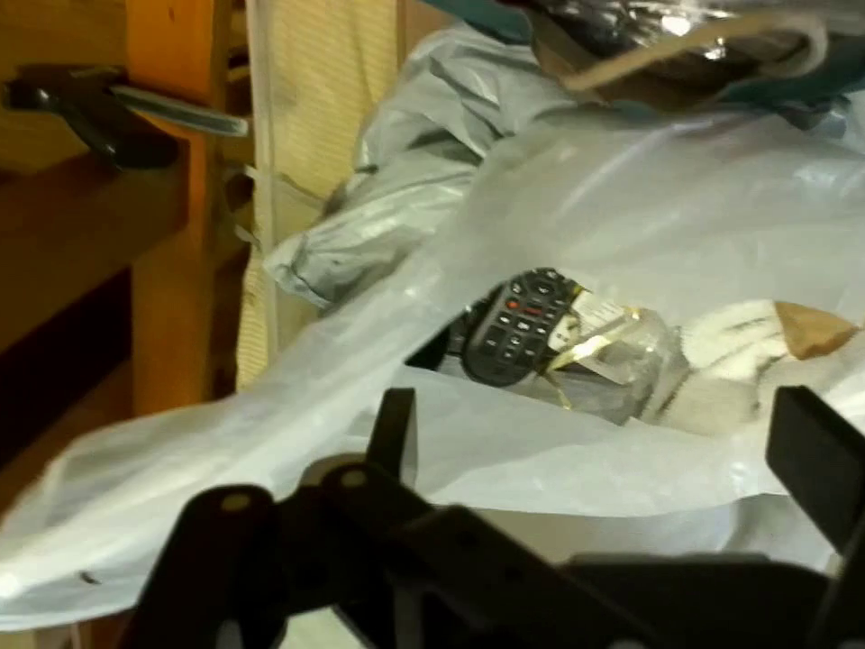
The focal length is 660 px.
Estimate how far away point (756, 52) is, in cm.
29.2
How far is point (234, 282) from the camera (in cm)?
65.5
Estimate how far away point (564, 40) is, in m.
0.28
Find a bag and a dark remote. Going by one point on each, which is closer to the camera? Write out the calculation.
Bag: pixel (707, 213), depth ≈ 25.0 cm
Dark remote: pixel (507, 350), depth ≈ 41.1 cm
Comparison: 25.0 < 41.1
Closer: bag
